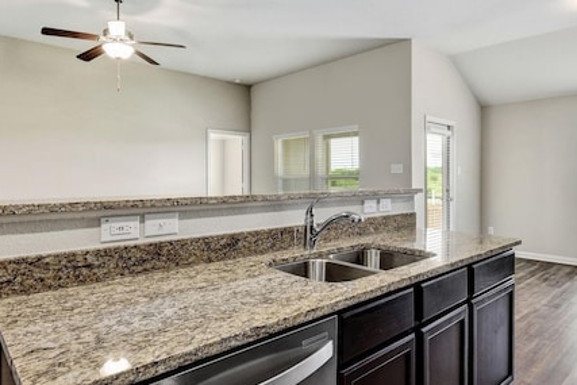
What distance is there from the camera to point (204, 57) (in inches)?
209

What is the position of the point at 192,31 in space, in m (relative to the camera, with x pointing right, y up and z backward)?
(-1.07, 1.80, -4.32)

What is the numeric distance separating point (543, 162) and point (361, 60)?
3014mm

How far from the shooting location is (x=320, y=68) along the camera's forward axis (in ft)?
18.5

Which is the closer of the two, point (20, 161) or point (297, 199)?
point (297, 199)

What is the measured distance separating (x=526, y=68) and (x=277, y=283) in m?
5.09

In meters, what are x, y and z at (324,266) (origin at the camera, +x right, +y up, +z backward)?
(0.17, -0.35, -1.89)

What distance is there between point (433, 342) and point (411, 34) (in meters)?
3.72

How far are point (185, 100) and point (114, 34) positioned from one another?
275cm

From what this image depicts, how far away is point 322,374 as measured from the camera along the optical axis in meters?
1.18

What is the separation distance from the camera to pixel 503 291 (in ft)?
6.92

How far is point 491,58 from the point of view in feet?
16.4

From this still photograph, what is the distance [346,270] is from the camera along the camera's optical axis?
183 cm

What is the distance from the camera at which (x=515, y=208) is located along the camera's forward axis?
5894 millimetres

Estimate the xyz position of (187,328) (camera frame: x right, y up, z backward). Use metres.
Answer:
(-0.25, -0.33, -0.98)

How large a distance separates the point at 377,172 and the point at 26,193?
433cm

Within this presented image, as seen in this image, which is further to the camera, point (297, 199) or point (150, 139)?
point (150, 139)

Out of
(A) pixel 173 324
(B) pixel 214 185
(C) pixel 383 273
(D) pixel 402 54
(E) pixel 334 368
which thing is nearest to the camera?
(A) pixel 173 324

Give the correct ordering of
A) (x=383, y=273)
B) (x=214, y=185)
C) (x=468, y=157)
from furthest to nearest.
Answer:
(x=214, y=185) → (x=468, y=157) → (x=383, y=273)

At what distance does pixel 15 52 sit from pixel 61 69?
0.50 metres

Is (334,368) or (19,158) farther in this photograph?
(19,158)

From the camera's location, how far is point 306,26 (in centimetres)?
415

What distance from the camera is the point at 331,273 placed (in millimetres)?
1888
